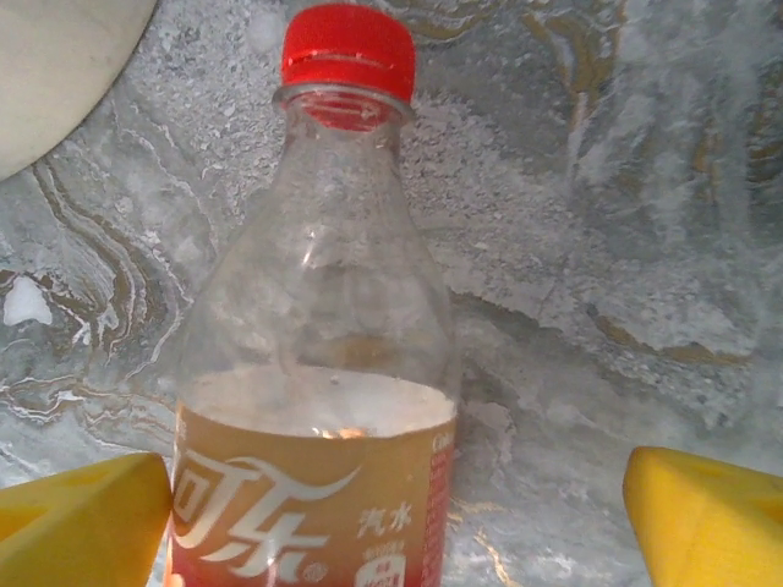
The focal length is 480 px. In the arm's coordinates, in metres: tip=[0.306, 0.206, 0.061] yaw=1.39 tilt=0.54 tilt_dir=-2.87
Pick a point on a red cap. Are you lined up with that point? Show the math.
Red cap: pixel (338, 43)
Where the gripper would land: (398, 474)
Gap right in the picture ≈ -0.010 m
Gap up in the picture ≈ 0.089 m
Picture right, in the arm's axes = (cos(yaw), sin(yaw)) = (cos(1.39), sin(1.39)) = (0.180, 0.984)
Picture up, in the arm's axes = (-sin(yaw), cos(yaw)) = (-0.984, 0.180)
Move = gap right * picture right + gap up * picture up = -0.010 * (0.180, 0.984) + 0.089 * (-0.984, 0.180) = (-0.089, 0.006) m
Goal = tip + move = (0.306, 0.206) + (-0.089, 0.006) = (0.217, 0.212) m
Distance to move = sqrt((-0.089)^2 + 0.006^2) = 0.089 m
Lined up (within 0.02 m)? 0.089 >= 0.02, so no
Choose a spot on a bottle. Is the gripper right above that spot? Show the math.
Bottle: pixel (316, 367)
Where the gripper would land: (398, 474)
Gap right in the picture ≈ -0.012 m
Gap up in the picture ≈ 0.022 m
Picture right, in the arm's axes = (cos(yaw), sin(yaw)) = (cos(1.39), sin(1.39)) = (0.180, 0.984)
Picture up, in the arm's axes = (-sin(yaw), cos(yaw)) = (-0.984, 0.180)
Move = gap right * picture right + gap up * picture up = -0.012 * (0.180, 0.984) + 0.022 * (-0.984, 0.180) = (-0.024, -0.008) m
Goal = tip + move = (0.306, 0.206) + (-0.024, -0.008) = (0.282, 0.198) m
Distance to move = sqrt((-0.024)^2 + (-0.008)^2) = 0.025 m
Lined up (within 0.02 m)? 0.025 >= 0.02, so no
